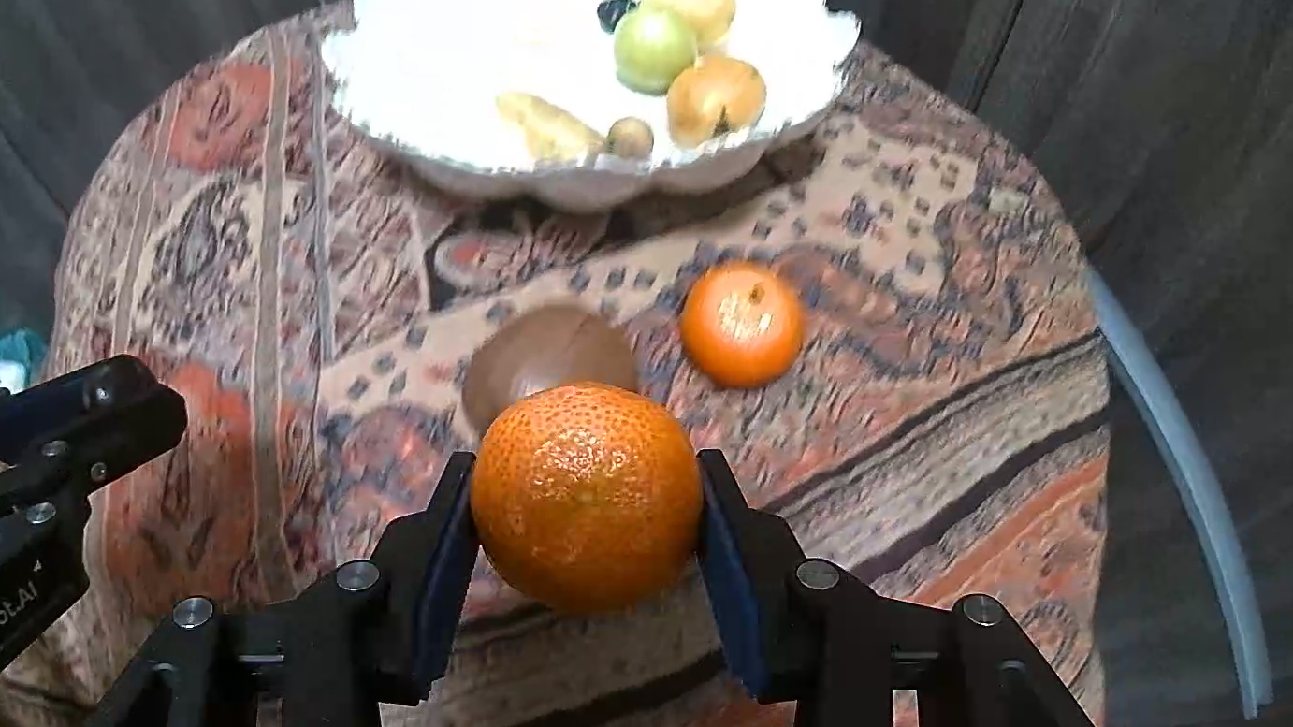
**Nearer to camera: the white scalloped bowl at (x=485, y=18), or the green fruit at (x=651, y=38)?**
the green fruit

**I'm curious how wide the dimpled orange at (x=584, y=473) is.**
Something like 4.1 cm.

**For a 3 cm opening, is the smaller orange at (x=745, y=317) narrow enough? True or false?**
false

